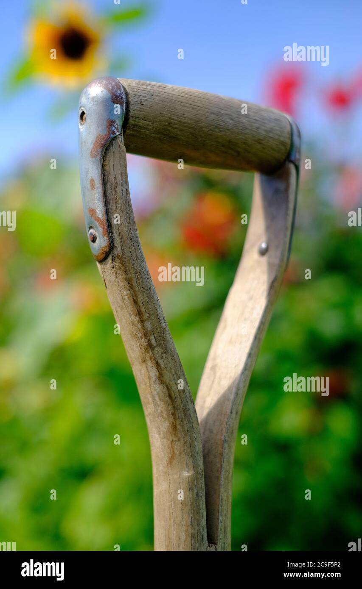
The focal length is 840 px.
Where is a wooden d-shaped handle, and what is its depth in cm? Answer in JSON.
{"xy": [139, 304], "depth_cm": 46.4}
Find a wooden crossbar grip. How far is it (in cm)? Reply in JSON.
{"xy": [203, 129], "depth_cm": 49.6}
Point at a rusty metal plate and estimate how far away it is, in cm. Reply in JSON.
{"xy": [92, 151], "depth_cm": 45.7}
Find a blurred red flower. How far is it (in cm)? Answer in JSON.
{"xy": [209, 224], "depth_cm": 104.9}
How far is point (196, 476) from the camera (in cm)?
49.1
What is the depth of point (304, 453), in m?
0.929
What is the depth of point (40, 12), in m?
0.956
